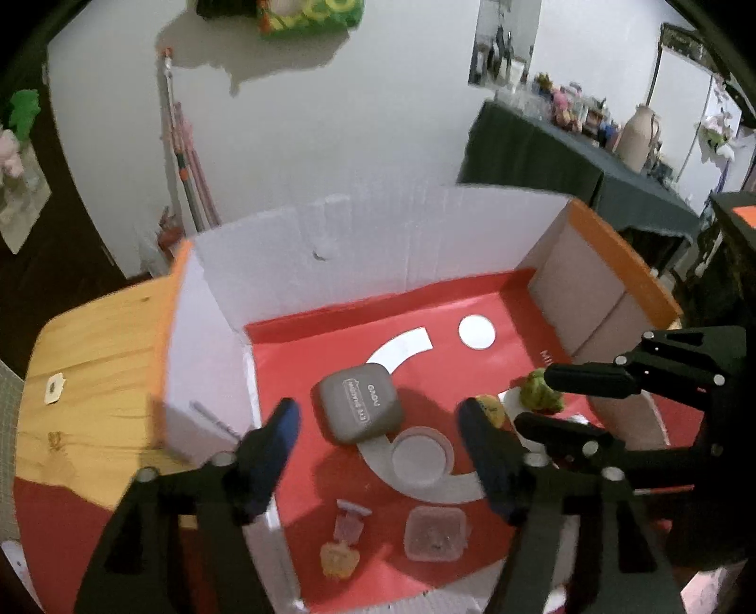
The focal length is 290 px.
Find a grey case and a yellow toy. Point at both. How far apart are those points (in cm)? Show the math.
Grey case: at (361, 405), depth ≈ 17.6 cm
Yellow toy: at (339, 559), depth ≈ 11.8 cm
Offset across the image ≈ 7.7 cm
Depth offset = 17.6 - 11.8 = 5.8 cm
Distance = sqrt(offset across the image^2 + depth offset^2) = sqrt(7.7^2 + 5.8^2) = 9.6 cm
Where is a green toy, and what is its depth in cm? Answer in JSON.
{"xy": [541, 394], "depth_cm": 17.7}
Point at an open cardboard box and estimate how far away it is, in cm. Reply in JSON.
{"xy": [358, 246], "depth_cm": 18.0}
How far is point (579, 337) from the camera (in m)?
0.211
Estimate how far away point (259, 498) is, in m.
0.069
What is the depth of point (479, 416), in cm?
9.5
